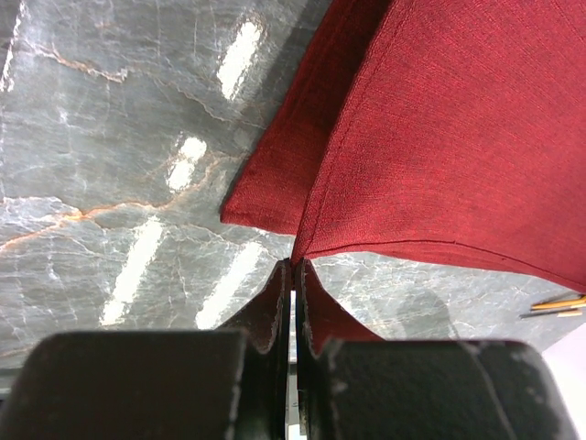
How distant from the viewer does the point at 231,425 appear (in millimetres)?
34

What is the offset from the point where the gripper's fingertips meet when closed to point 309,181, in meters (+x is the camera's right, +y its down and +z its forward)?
(0.007, -0.039, 0.036)

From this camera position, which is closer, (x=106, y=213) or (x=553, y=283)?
(x=106, y=213)

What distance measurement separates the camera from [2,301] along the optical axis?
0.563 feet

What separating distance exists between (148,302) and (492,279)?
1.092ft

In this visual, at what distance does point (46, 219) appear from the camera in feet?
0.499

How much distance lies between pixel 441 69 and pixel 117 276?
19.4cm

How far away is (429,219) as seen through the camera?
0.820 feet

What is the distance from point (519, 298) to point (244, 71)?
45.9 centimetres

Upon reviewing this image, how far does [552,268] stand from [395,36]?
1.231ft

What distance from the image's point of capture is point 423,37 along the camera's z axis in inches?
6.11

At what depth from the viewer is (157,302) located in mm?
213

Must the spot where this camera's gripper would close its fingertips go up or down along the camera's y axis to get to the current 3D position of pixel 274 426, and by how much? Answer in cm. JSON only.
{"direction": "down", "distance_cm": 2.2}

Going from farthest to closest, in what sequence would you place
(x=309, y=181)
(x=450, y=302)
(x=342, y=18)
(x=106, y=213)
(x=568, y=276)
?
(x=568, y=276) → (x=450, y=302) → (x=309, y=181) → (x=106, y=213) → (x=342, y=18)

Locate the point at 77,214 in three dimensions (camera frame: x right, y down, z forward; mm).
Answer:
(-97, -3, 156)

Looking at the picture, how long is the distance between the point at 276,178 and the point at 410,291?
7.95 inches

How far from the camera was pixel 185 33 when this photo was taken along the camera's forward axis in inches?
4.90

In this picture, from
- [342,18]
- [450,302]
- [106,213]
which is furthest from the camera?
[450,302]

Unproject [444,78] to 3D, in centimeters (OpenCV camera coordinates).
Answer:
(7.2, -7.0, 17.5)

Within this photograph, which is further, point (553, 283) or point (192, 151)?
point (553, 283)

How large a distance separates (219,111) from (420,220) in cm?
15.8

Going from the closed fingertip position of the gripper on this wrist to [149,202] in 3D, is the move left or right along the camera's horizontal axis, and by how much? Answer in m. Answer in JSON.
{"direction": "left", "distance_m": 0.067}

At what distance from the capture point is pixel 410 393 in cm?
3.1

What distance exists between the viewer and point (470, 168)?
0.230 meters

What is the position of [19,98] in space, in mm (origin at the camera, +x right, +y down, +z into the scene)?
(-94, -41, 120)

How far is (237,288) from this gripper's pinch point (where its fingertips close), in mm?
92

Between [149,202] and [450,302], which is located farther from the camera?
[450,302]
